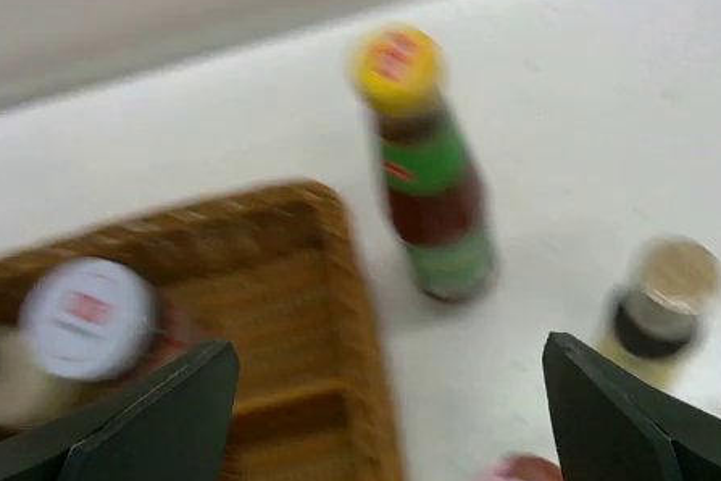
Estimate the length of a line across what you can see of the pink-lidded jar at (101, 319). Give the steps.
True size ≈ 6.5 cm
Edges: (34, 353), (157, 292)
Apparent size = √((157 − 34)² + (353 − 292)²) = 137 px
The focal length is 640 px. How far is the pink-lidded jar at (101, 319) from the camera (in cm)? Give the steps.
Distance = focal length × true size ÷ apparent size = 640 × 6.5 ÷ 137 = 30.4 cm
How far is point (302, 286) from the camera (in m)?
0.398
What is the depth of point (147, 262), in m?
0.400
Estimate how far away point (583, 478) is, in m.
0.117
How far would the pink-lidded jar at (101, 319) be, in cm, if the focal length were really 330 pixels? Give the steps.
Distance = focal length × true size ÷ apparent size = 330 × 6.5 ÷ 137 = 15.7 cm
